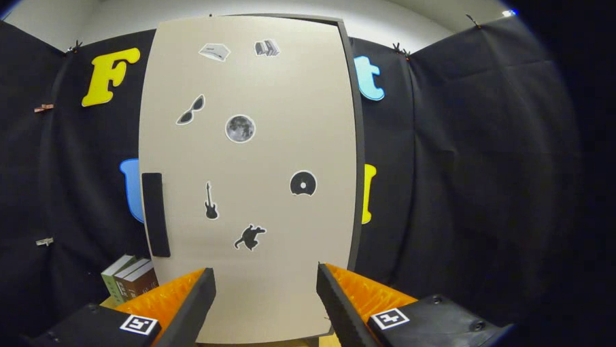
What's the range from the camera to the point at x=191, y=135? Use centimeters. Leave out the unit.
27.0
Compute the norm of the vector from the point at x=383, y=178 to the tall beige cabinet seen at x=258, y=195. Use centimeters. Leave out the unit.
90.7
So how far away from us is the tall beige cabinet seen at x=258, y=195 in this picture? Use centimeters. Leave out the unit.
30.5
Distance of the point at x=383, y=178 from the lens? Use centimeters. Leave out the unit.
108.8
how far apart the point at x=191, y=135 and the point at x=96, y=141
Use centimeters. Leave out the unit.
74.1
Next: the point at x=397, y=96 or the point at x=250, y=150, which is closer to the camera?
point at x=250, y=150
